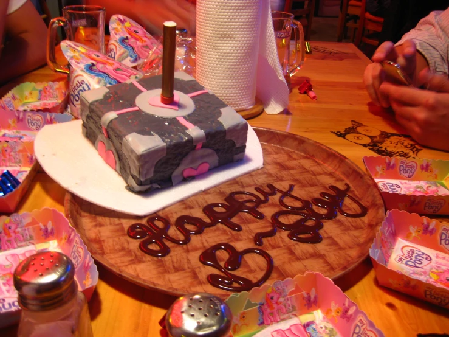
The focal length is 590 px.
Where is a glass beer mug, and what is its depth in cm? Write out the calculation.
Position in the image: (284, 43)
Endpoints: (284, 12), (290, 89)
Apparent size = sqrt((290 - 284)**2 + (89 - 12)**2) = 77 px
Actual size ~ 12.8 cm
Depth = focal length * actual size / apparent size = 590 * 12.8 / 77 = 98.1 cm
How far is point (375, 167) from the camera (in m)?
0.769
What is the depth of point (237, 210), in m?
0.698
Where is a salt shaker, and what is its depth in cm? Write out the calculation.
Position in the image: (50, 297)
Endpoints: (33, 255), (66, 336)
Apparent size = sqrt((66 - 33)**2 + (336 - 255)**2) = 87 px
Actual size ~ 6.9 cm
Depth = focal length * actual size / apparent size = 590 * 6.9 / 87 = 46.8 cm
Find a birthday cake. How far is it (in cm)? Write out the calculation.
Position in the image: (161, 131)
Endpoints: (83, 122), (246, 139)
Apparent size = sqrt((246 - 83)**2 + (139 - 122)**2) = 164 px
Actual size ~ 20.1 cm
Depth = focal length * actual size / apparent size = 590 * 20.1 / 164 = 72.3 cm
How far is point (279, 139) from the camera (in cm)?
84.3
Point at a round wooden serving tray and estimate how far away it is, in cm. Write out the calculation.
Position in the image: (284, 252)
Endpoints: (92, 252), (381, 198)
Apparent size = sqrt((381 - 92)**2 + (252 - 198)**2) = 294 px
Actual size ~ 33.1 cm
Depth = focal length * actual size / apparent size = 590 * 33.1 / 294 = 66.4 cm
